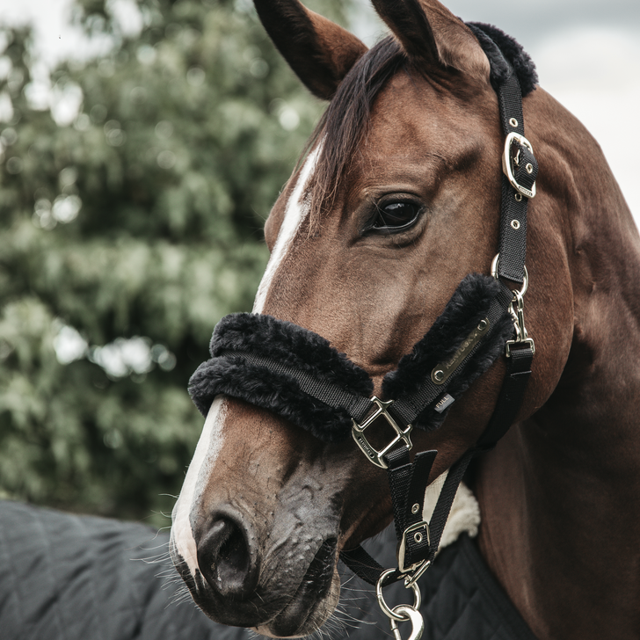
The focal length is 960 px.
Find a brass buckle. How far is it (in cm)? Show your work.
Pixel: (368, 422)
Edge pixels: (376, 466), (382, 401)
Apparent size = √((382 - 376)² + (466 - 401)²) = 65 px
Real size ≈ 6.1 cm
Depth = focal length × real size / apparent size = 960 × 6.1 / 65 = 90.1 cm
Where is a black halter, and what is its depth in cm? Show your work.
Pixel: (418, 375)
Edge pixels: (343, 560), (532, 72)
Apparent size = √((532 - 343)² + (560 - 72)²) = 523 px
Real size ≈ 49.2 cm
Depth = focal length × real size / apparent size = 960 × 49.2 / 523 = 90.3 cm
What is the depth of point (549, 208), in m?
0.98
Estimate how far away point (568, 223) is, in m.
1.00
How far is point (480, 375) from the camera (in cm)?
91.9
